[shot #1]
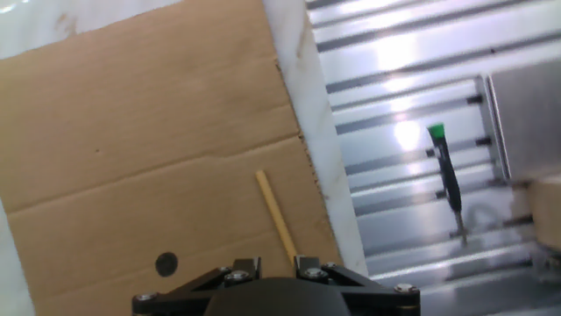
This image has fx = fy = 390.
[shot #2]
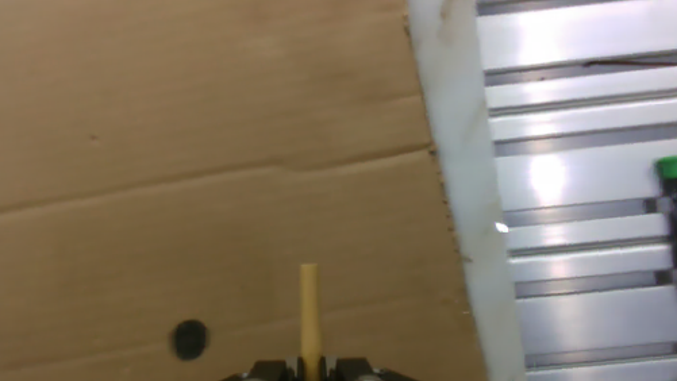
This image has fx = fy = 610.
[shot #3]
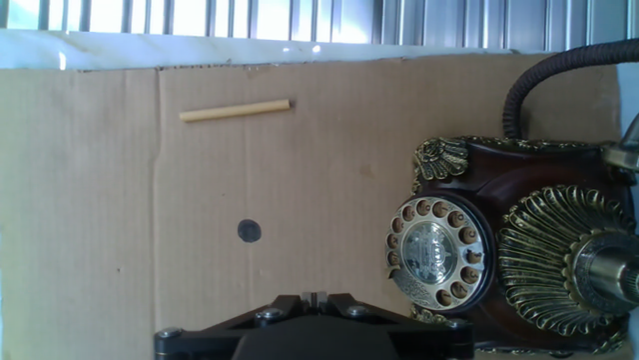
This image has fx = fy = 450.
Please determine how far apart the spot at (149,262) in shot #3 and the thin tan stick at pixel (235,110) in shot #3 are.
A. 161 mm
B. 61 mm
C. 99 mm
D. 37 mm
A. 161 mm
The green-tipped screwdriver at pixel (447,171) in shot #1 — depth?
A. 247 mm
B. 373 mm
B. 373 mm
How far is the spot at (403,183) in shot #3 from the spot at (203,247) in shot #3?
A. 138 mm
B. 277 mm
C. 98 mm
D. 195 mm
D. 195 mm
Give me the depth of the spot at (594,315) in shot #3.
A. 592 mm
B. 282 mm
B. 282 mm
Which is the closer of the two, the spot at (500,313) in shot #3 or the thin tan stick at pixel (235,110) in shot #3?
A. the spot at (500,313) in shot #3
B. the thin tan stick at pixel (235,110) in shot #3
A. the spot at (500,313) in shot #3
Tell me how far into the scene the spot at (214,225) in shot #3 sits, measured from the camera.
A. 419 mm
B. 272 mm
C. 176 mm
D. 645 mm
A. 419 mm
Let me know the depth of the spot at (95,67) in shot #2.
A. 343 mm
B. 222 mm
A. 343 mm
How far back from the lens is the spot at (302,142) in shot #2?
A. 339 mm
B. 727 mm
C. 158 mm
A. 339 mm
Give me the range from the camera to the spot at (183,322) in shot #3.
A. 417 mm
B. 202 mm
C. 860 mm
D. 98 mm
A. 417 mm
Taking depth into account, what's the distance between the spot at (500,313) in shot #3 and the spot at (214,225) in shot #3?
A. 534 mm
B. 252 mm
B. 252 mm
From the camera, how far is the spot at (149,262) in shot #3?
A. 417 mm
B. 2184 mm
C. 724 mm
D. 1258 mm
A. 417 mm
